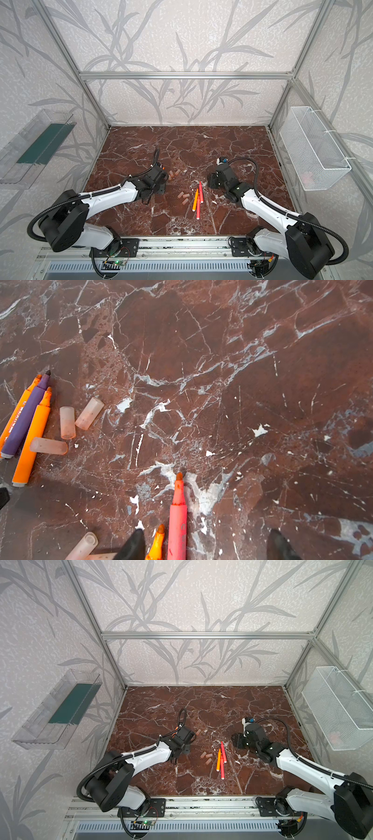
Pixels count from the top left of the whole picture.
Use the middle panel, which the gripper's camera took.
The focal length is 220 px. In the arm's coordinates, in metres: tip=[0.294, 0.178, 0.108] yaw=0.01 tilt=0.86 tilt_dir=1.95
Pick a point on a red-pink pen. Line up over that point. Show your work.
Red-pink pen: at (177, 548)
Going straight down, the gripper lands at: (246, 516)
Offset right in the picture ~ -0.055 m
Offset up in the picture ~ -0.023 m
Picture right, in the arm's axes = (cos(yaw), sin(yaw)) = (cos(0.01), sin(0.01)) = (1.000, 0.010)
Picture up, in the arm's axes = (-sin(yaw), cos(yaw)) = (-0.010, 1.000)
Move = offset right * picture right + offset up * picture up = -0.055 * (1.000, 0.010) + (-0.023) * (-0.010, 1.000) = (-0.055, -0.024) m
New position = tip + move = (0.294, 0.178) + (-0.055, -0.024) = (0.239, 0.154) m
Length of the move = sqrt((-0.055)**2 + (-0.024)**2) = 0.060 m
Lined up to begin with (within 0.02 m)? 0.060 >= 0.02, so no
